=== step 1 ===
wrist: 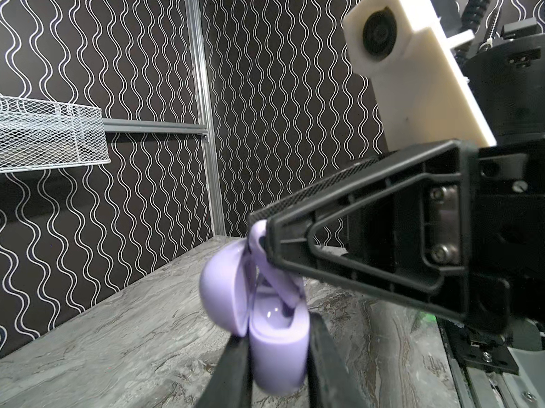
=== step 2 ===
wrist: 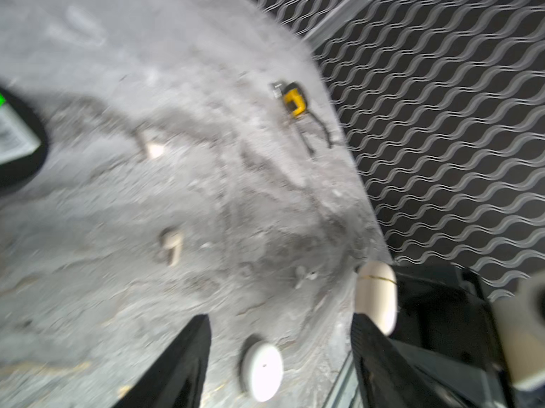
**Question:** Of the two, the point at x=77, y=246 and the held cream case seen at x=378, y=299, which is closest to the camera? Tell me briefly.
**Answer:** Going with the held cream case seen at x=378, y=299.

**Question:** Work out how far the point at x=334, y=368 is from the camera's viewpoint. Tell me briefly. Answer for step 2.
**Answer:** About 364 millimetres from the camera.

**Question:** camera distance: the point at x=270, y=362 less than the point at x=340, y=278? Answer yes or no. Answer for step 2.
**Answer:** Yes.

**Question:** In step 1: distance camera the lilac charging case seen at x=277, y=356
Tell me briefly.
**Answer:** Close to 69 millimetres.

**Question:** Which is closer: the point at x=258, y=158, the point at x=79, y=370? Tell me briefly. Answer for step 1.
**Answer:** The point at x=79, y=370, by the look of it.

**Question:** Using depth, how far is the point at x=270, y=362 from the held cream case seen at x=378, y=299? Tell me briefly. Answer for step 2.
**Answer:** It's about 166 millimetres.

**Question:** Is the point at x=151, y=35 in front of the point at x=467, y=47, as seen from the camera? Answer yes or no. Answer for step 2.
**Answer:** Yes.

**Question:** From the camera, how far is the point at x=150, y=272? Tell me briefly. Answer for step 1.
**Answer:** 765 millimetres.

